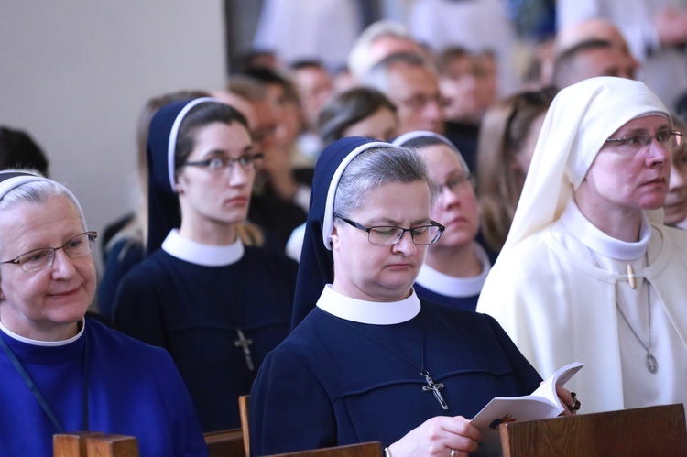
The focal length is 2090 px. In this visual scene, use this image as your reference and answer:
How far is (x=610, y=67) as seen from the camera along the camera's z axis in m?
14.0

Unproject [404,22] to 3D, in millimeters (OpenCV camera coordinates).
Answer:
(502, -1700, 17250)

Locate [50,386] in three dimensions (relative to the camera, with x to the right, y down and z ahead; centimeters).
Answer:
(-84, 46, 603)

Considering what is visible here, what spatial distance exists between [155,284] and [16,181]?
265cm

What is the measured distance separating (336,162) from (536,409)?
3.89ft

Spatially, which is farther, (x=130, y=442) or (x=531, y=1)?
(x=531, y=1)

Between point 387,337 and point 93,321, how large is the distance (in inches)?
36.1

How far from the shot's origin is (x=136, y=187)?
11.4 metres

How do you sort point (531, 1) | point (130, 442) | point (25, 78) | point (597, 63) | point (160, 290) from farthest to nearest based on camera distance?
point (531, 1) → point (597, 63) → point (25, 78) → point (160, 290) → point (130, 442)

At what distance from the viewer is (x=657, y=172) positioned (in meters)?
7.64

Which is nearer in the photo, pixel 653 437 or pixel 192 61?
pixel 653 437

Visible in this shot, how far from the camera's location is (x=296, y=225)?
13328 millimetres

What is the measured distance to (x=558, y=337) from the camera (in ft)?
25.0

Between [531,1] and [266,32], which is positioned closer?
[266,32]

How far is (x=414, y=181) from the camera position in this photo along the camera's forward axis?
6.34m

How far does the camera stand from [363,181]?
249 inches

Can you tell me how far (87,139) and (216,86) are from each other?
168 cm

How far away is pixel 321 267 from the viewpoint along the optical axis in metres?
6.83

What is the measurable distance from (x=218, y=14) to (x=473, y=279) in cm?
476

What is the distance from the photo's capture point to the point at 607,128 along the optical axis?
7.77 m

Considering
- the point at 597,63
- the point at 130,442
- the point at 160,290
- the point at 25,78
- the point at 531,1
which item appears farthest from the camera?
the point at 531,1

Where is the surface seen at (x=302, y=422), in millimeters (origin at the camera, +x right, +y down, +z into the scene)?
(-116, 553, 5957)

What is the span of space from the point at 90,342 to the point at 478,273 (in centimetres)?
363
